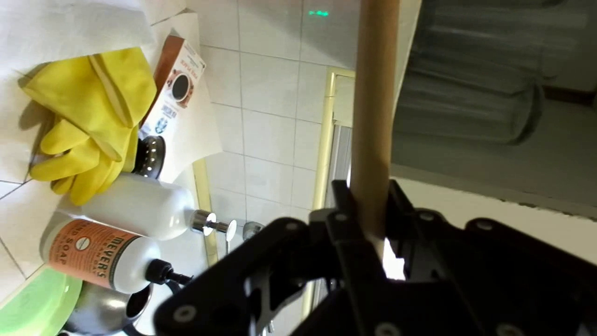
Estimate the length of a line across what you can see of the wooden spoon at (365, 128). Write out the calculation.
Physical span ≈ 1.8 cm
Edge pixels: (352, 127), (391, 130)
Apparent span = √((391 - 352)² + (130 - 127)²) = 39 px
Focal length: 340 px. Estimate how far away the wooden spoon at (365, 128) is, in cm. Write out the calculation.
Distance = focal length × physical span / apparent span = 340 × 1.8 / 39 = 15.7 cm
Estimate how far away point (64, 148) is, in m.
0.356
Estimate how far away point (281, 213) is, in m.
0.815
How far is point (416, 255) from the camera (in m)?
0.122
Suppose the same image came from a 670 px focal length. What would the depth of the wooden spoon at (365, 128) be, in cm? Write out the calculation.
Distance = focal length × physical span / apparent span = 670 × 1.8 / 39 = 30.9 cm
